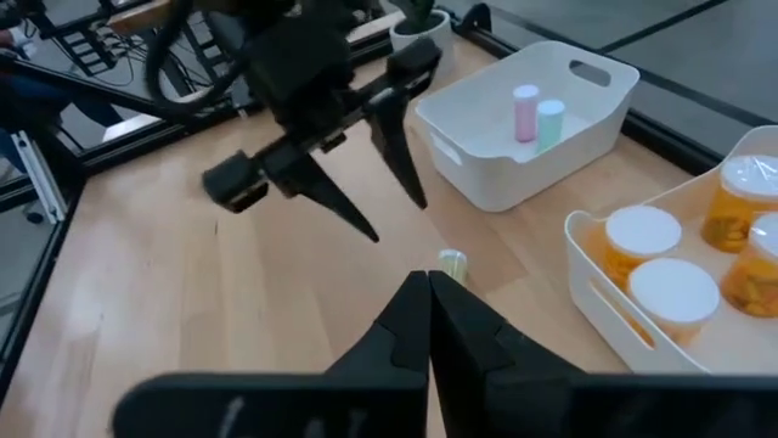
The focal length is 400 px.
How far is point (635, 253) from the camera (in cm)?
26.4
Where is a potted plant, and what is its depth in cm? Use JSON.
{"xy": [428, 22], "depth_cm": 61.2}
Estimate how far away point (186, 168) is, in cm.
61.1
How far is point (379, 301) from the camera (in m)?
0.367
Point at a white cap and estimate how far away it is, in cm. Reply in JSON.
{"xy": [674, 290], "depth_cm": 23.8}
